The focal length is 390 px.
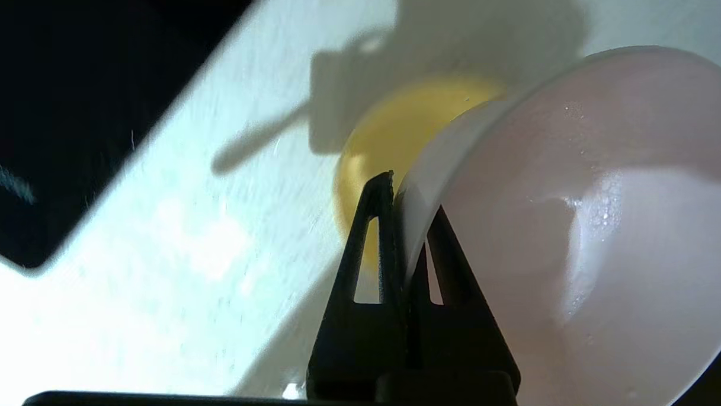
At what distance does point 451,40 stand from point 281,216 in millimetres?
158

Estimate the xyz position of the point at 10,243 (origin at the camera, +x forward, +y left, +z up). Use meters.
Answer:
(0.227, 0.211, -0.025)

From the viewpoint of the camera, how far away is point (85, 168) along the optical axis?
0.737 feet

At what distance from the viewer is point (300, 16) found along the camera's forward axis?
9.00 inches

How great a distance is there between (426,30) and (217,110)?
0.140 metres

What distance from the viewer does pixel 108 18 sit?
210 mm

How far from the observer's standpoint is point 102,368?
0.835ft

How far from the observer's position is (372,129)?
250 millimetres

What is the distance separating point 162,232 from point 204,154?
0.057 meters

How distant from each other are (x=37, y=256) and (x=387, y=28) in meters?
0.257

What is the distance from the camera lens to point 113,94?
21.8 centimetres

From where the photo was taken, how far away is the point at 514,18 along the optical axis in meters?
0.256

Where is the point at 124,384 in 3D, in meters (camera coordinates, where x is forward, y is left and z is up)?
(0.260, 0.163, -0.126)

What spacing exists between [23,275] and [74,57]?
0.450ft

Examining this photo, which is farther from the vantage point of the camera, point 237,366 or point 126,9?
point 237,366

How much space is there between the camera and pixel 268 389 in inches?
11.03

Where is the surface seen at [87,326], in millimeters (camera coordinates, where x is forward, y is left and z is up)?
(247, 179, -81)

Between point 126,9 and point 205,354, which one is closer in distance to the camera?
point 126,9

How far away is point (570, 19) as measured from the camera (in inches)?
10.43

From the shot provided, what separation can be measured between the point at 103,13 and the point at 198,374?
234 mm
